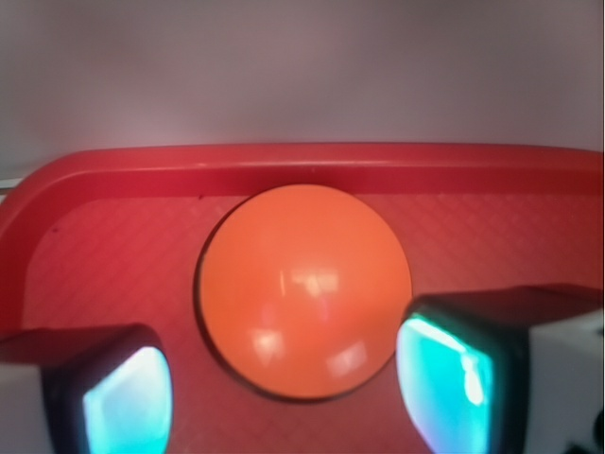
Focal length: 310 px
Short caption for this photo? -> Robot gripper above a tray
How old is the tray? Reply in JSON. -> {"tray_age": null, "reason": "can't tell from the photo"}
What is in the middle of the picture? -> It is a smooth, shiny, round orange object.
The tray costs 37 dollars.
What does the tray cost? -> The tray costs 37 dollars.
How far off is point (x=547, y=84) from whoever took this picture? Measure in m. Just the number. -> 0.107
